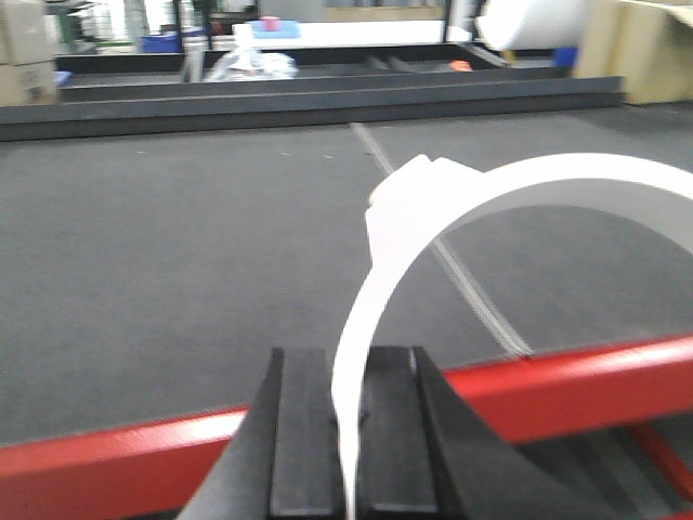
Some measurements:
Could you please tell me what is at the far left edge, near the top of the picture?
Cardboard boxes
i need the depth for the point at pixel (540, 180)
Measure in centimeters. No need to be exact.
13 cm.
is pixel (465, 137) more distant from the lens than pixel (429, 59)
No.
please estimate depth for pixel (91, 347)
Measure in centimeters. No need to be exact.
63 cm.
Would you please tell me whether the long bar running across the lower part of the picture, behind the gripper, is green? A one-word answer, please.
No
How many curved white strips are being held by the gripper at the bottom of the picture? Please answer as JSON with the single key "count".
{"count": 1}
